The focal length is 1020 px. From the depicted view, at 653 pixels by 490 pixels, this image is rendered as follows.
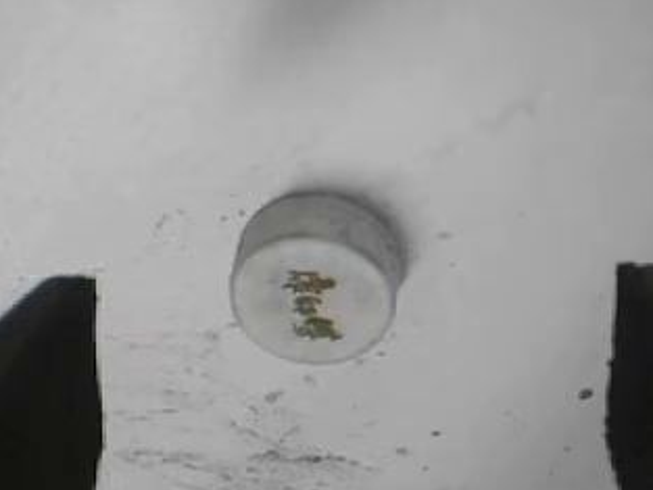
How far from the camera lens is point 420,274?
186 mm

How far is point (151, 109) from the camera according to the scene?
17.2cm

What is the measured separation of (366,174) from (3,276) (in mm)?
74

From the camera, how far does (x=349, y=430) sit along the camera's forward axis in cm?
21.2

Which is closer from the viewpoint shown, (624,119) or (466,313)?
(624,119)

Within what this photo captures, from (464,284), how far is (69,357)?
0.092 meters

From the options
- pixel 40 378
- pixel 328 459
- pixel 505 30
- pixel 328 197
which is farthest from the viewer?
pixel 328 459

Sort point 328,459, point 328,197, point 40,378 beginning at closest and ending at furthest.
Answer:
point 40,378 < point 328,197 < point 328,459

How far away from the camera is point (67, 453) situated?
0.111 meters

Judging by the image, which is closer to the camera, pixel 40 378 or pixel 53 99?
pixel 40 378

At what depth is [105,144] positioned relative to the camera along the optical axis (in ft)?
0.582

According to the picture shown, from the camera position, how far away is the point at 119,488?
9.06 inches

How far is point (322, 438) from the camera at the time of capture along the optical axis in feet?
0.701

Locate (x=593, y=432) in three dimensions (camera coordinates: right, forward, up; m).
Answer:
(0.052, 0.203, -0.036)

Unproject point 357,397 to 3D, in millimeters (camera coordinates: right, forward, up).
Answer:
(6, 206, -30)

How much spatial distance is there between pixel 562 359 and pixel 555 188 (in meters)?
0.038

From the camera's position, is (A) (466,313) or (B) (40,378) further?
(A) (466,313)

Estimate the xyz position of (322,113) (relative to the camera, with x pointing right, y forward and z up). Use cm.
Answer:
(-0.1, 16.9, 2.2)

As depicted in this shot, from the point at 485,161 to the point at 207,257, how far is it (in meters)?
0.054

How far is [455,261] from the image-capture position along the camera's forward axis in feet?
0.601

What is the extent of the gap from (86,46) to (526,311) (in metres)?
0.090

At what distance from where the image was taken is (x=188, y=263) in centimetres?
19.1

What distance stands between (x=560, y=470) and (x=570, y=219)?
6.1 cm
